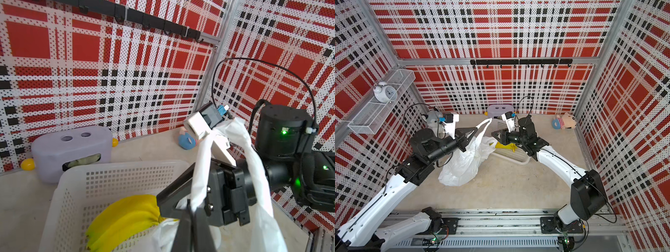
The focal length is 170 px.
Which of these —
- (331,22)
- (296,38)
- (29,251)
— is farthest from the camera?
(296,38)

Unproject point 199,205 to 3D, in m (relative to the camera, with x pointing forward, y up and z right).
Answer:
(0.090, -0.040, 0.018)

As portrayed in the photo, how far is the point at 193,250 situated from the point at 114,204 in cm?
37.9

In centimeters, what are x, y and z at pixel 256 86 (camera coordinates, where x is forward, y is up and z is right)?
(68.8, 16.4, 39.8)

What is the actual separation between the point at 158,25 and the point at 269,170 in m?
0.506

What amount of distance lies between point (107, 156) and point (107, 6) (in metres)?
0.409

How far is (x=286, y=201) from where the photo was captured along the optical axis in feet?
2.184

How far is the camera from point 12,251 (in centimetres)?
40.5

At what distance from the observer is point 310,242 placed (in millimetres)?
532

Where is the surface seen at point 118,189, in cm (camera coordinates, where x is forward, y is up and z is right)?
(52.4, -17.7, -14.2)

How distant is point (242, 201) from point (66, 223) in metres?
0.397

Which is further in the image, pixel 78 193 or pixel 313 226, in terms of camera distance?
pixel 313 226

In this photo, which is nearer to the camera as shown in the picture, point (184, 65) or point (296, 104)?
point (296, 104)

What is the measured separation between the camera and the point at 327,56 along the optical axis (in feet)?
1.595

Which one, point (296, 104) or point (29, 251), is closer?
point (29, 251)

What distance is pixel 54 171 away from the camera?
0.512 m

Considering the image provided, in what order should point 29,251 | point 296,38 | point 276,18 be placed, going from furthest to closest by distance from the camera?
point 276,18 > point 296,38 > point 29,251

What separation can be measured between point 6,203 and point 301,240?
0.890 m

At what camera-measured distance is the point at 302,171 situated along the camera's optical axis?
0.201 m

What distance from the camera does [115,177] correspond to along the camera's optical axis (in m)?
0.507

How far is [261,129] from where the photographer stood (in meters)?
0.225

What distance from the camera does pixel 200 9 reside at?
0.633 meters

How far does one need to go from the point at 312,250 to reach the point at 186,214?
0.746 meters
